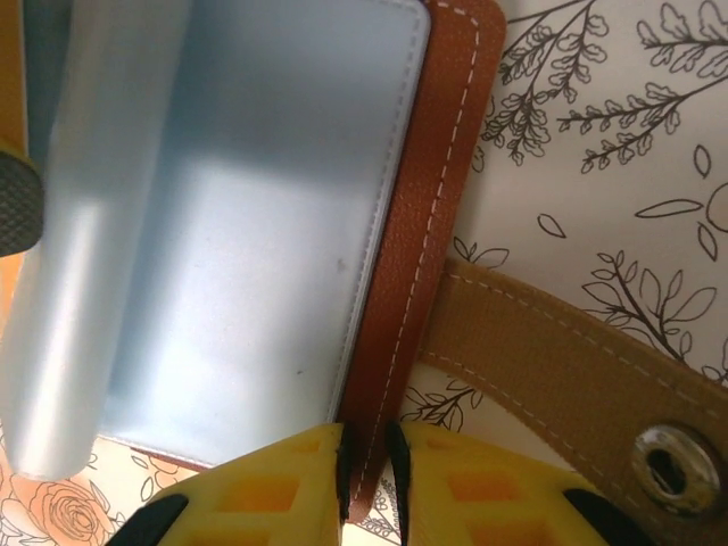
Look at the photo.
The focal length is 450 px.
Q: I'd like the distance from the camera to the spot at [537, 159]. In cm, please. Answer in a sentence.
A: From where the picture was taken, the spot at [537, 159] is about 7.4 centimetres away.
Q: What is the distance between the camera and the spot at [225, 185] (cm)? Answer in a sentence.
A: From the lens, the spot at [225, 185] is about 8.0 centimetres away.
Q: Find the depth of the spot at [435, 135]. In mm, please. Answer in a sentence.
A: The camera is separated from the spot at [435, 135] by 72 millimetres.
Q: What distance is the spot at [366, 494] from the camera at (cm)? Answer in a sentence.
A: The camera sees the spot at [366, 494] at a depth of 9.3 centimetres.
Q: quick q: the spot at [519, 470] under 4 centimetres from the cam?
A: no
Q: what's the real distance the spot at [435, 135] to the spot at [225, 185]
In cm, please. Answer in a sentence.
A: The vector from the spot at [435, 135] to the spot at [225, 185] has a length of 3.8 centimetres.
